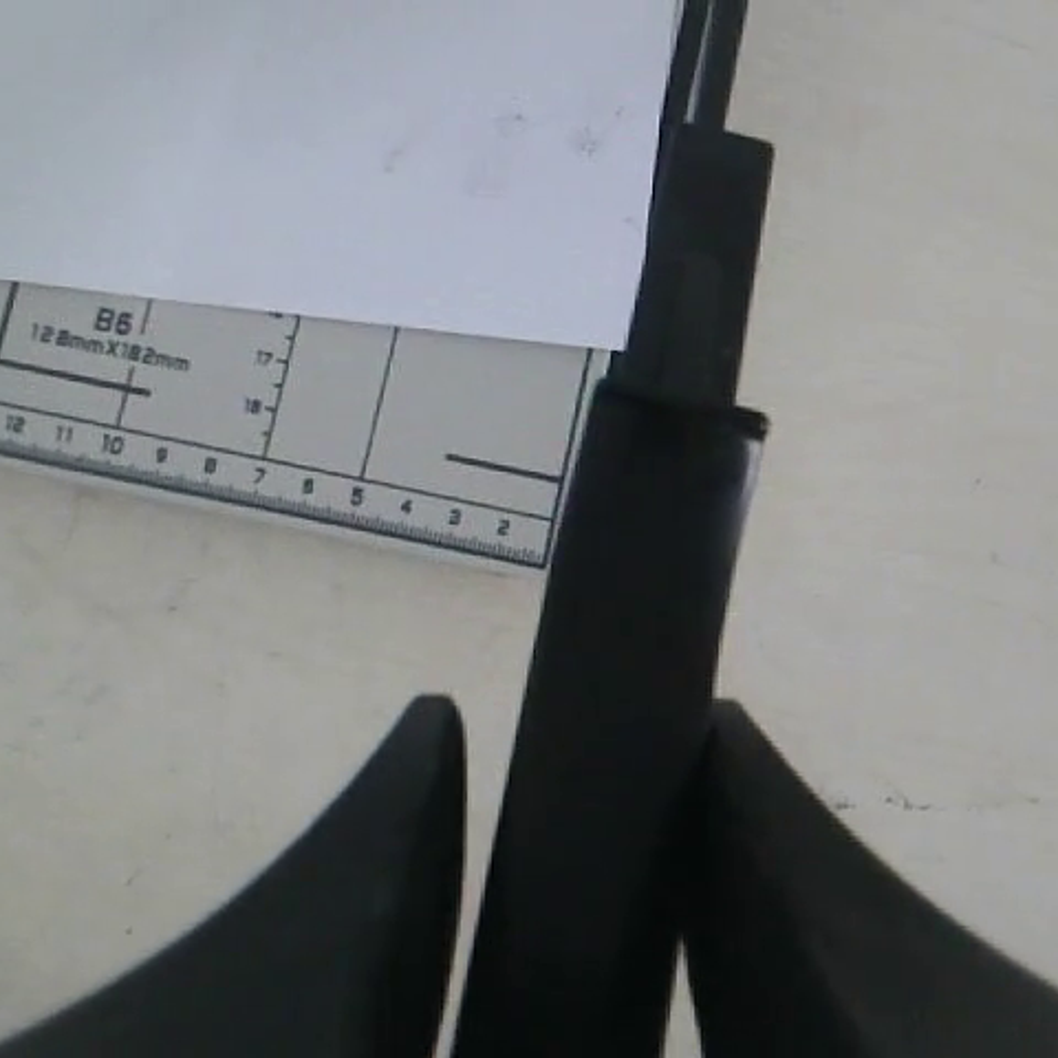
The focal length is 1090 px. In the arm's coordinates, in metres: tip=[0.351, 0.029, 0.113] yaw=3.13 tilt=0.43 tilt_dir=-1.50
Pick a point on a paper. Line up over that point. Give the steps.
Paper: at (408, 164)
Spot straight below the gripper: (571, 778)
Gap right in the image ≈ -0.037 m
Gap up in the image ≈ 0.107 m
Image right, in the arm's axes = (cos(yaw), sin(yaw)) = (cos(3.13), sin(3.13)) = (-1.000, 0.012)
Image up, in the arm's axes = (-sin(yaw), cos(yaw)) = (-0.012, -1.000)
Move = gap right × image right + gap up × image up = -0.037 × (-1.000, 0.012) + 0.107 × (-0.012, -1.000) = (0.036, -0.107) m
New position = tip + move = (0.351, 0.029) + (0.036, -0.107) = (0.387, -0.078) m
Length of the move = √(0.036² + (-0.107)²) = 0.113 m
Already lined up (within 0.02 m)? 0.113 ≥ 0.02, so no
